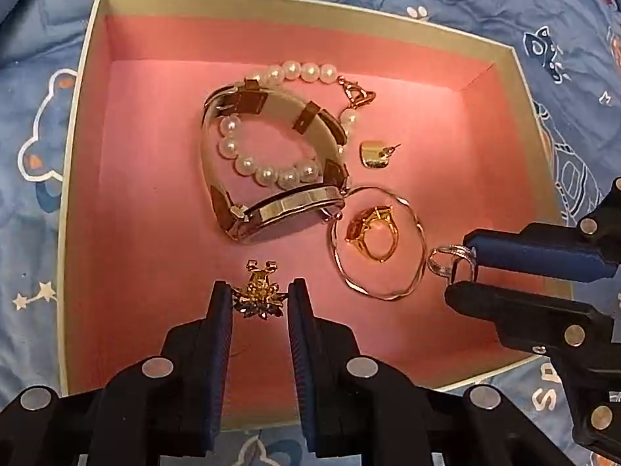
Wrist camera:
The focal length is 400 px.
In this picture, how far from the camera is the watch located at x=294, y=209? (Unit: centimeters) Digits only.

13.2

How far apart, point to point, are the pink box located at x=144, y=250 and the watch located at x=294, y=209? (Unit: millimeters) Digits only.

62

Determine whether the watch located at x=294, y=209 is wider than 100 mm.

No

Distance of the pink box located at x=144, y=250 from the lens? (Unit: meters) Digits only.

0.151

